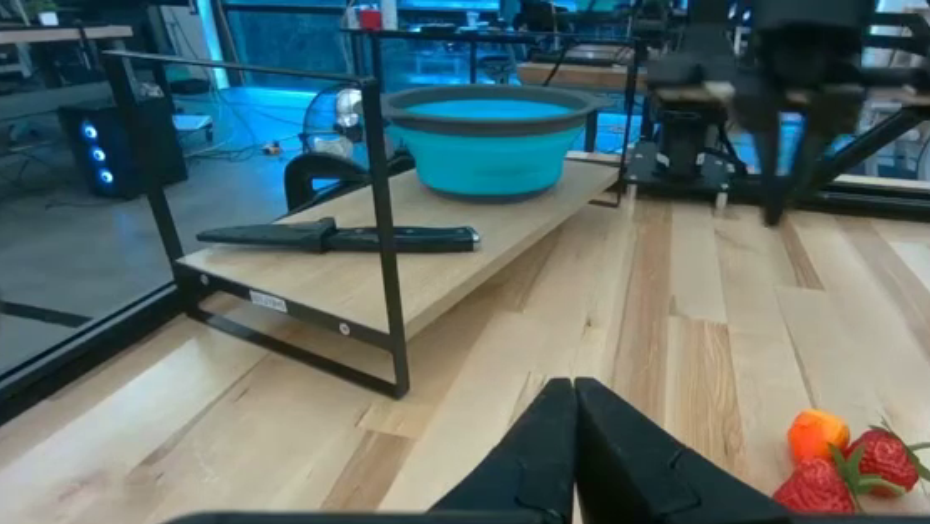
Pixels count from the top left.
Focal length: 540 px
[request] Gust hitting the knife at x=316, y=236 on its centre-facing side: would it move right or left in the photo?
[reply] left
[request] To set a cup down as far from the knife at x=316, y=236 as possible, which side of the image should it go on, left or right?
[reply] right
